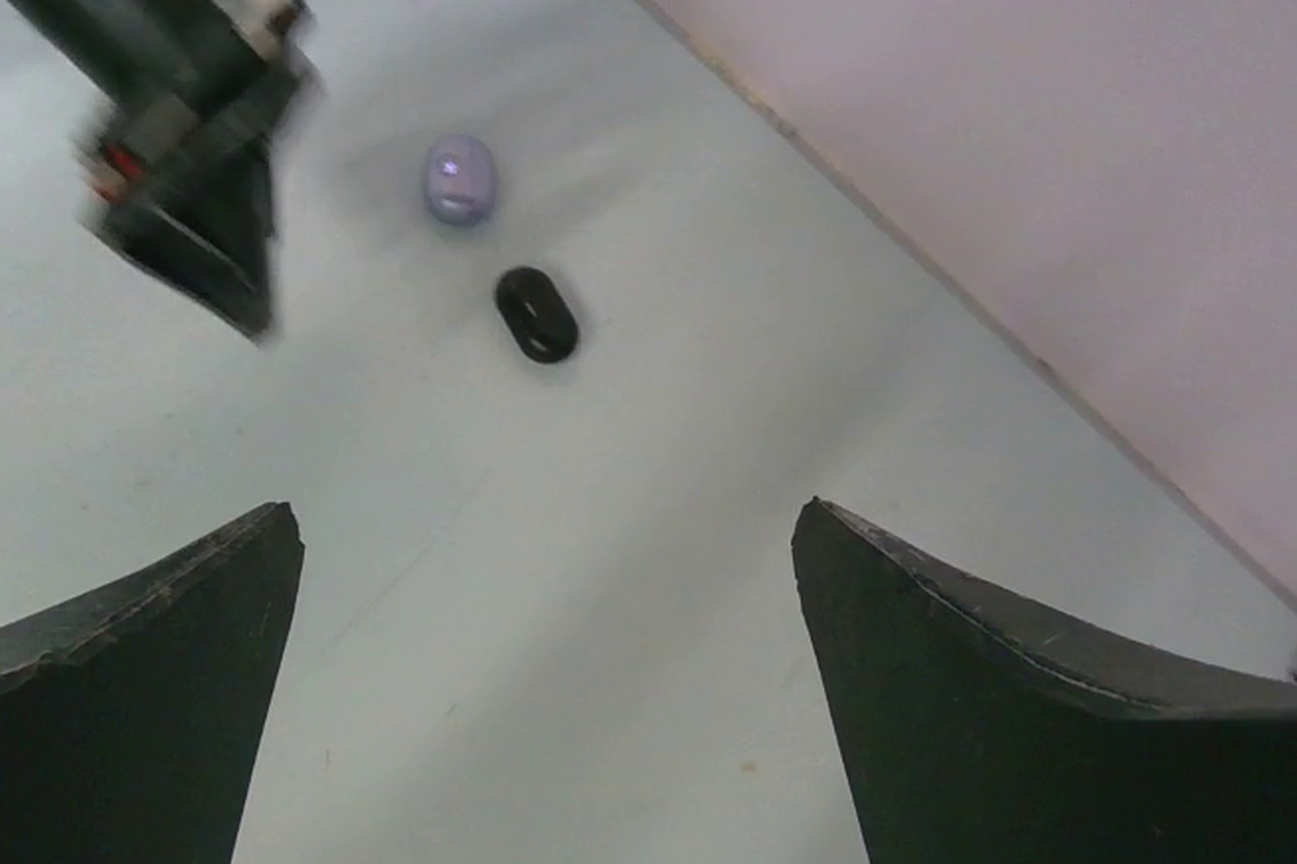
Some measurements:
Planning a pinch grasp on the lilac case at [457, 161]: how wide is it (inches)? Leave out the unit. 1.8
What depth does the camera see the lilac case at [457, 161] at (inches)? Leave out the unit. 21.5
